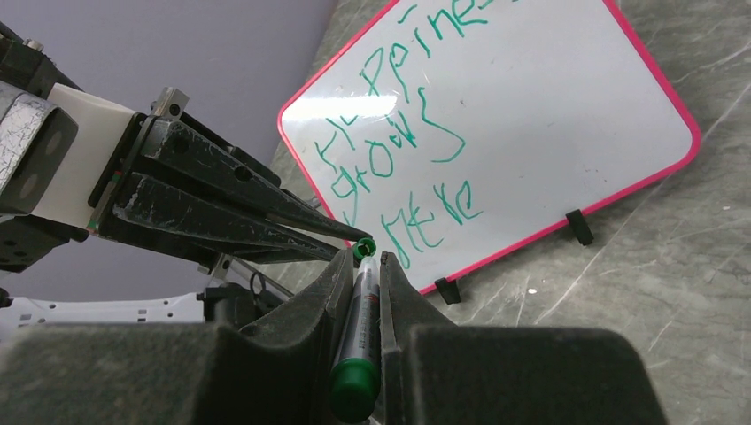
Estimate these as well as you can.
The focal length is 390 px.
[request] How far does the whiteboard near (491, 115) sit from the gripper fingertips?
[reply] Something like 268 millimetres.
[request] How far away is the green cap near (355, 380) from the hand's fingertips?
[reply] Around 76 millimetres, I'd say.
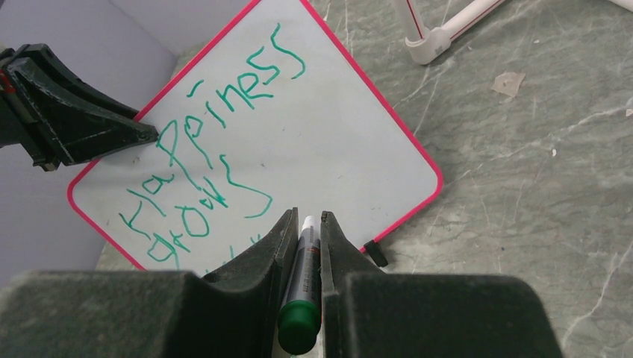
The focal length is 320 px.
[request] How far does the green cap sit from the gripper fingertips?
[reply] Something like 74 millimetres.
[request] How far away is the whiteboard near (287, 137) from the hand's fingertips?
[reply] Around 207 millimetres, I'd say.
